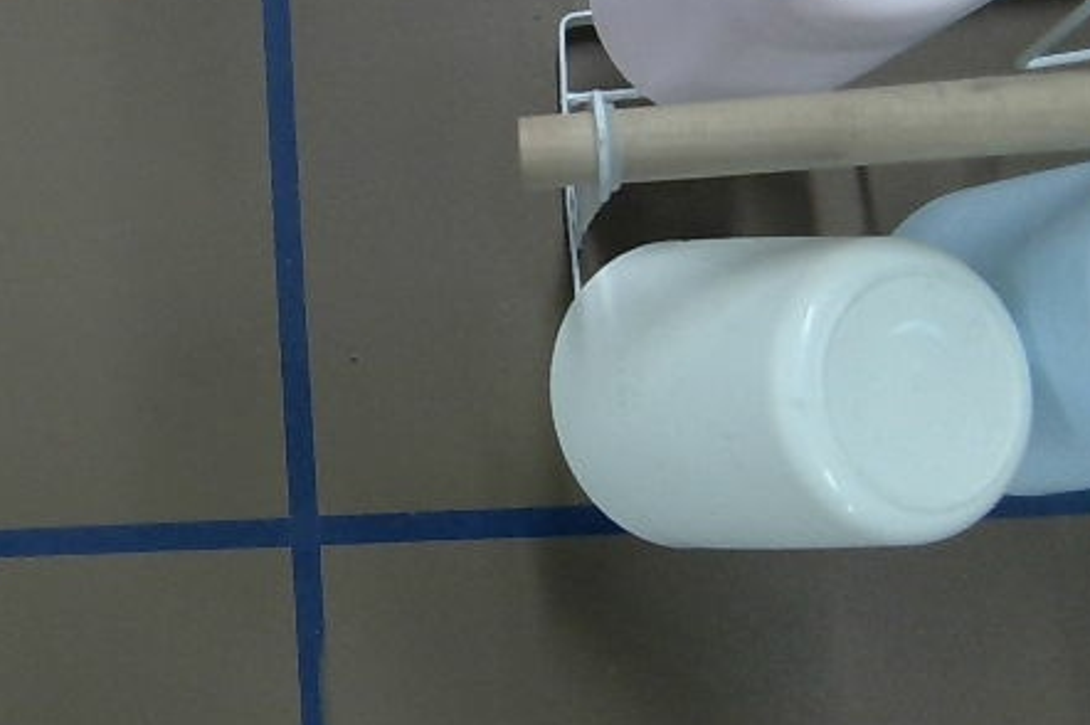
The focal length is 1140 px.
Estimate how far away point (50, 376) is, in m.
0.40
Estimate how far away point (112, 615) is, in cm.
39.5
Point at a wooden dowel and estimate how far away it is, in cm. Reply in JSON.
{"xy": [1073, 109], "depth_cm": 19.0}
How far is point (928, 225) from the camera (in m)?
0.27
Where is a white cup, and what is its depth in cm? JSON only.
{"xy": [760, 393], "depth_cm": 20.9}
